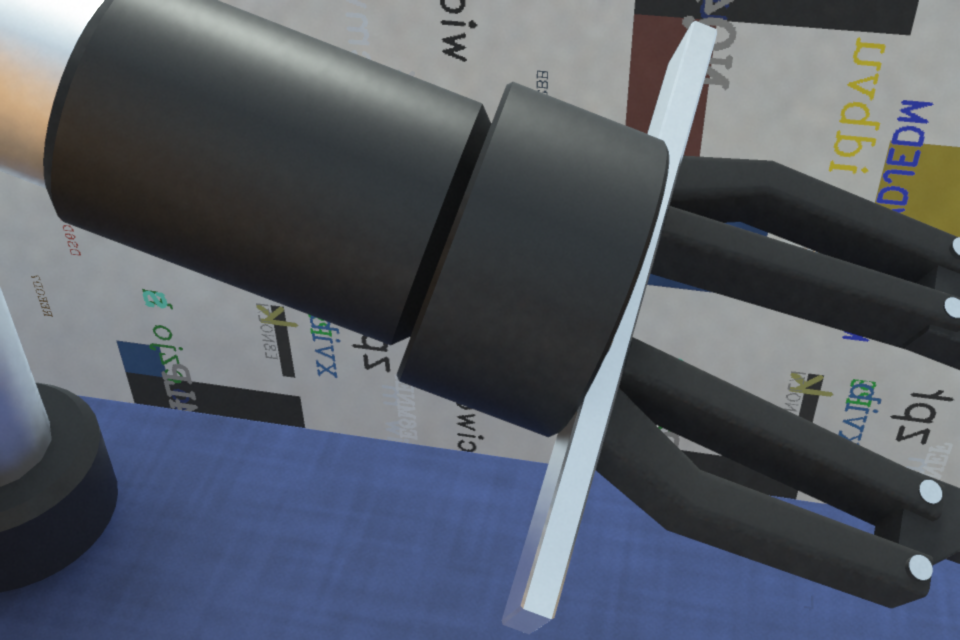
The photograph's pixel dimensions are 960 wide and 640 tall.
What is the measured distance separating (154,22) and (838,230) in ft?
0.46

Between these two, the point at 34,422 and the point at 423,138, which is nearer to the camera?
the point at 423,138

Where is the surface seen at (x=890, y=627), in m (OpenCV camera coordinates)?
(0.126, 0.095, 0.352)

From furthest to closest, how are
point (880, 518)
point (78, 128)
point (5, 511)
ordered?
point (5, 511) → point (880, 518) → point (78, 128)

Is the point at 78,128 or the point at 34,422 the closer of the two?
the point at 78,128

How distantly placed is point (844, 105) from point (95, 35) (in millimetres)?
418

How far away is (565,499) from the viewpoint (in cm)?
19.8

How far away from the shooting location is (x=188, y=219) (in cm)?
20.3

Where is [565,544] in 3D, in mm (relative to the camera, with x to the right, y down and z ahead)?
(15, 38, 195)

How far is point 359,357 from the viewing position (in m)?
0.71

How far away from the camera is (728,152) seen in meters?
0.57

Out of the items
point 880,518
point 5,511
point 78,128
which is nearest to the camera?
point 78,128

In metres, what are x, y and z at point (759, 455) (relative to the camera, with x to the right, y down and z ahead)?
(0.053, 0.026, 0.218)

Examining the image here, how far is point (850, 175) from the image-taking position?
56.0cm

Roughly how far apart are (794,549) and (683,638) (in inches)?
6.15

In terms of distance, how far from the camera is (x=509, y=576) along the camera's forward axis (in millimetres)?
369

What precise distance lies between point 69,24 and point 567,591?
9.27 inches

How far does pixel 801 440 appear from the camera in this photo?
0.696ft

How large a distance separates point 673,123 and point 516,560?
184 mm

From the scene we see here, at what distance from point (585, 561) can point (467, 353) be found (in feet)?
0.62

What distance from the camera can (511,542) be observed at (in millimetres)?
380

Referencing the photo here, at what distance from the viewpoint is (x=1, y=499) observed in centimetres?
35.1
